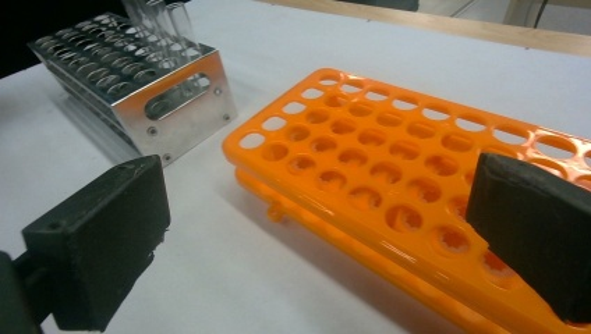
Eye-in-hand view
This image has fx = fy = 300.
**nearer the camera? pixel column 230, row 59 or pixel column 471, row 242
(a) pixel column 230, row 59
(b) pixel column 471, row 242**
(b) pixel column 471, row 242

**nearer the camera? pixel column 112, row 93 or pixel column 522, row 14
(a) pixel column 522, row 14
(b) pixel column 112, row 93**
(b) pixel column 112, row 93

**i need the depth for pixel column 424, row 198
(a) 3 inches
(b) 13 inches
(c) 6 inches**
(c) 6 inches

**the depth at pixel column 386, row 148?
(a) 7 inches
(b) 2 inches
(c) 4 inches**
(a) 7 inches

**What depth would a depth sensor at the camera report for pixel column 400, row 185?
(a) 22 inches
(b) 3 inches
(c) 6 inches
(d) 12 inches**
(c) 6 inches

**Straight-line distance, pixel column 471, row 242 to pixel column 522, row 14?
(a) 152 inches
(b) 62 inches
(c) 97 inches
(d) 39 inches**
(b) 62 inches

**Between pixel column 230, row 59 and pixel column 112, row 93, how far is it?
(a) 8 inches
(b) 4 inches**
(a) 8 inches

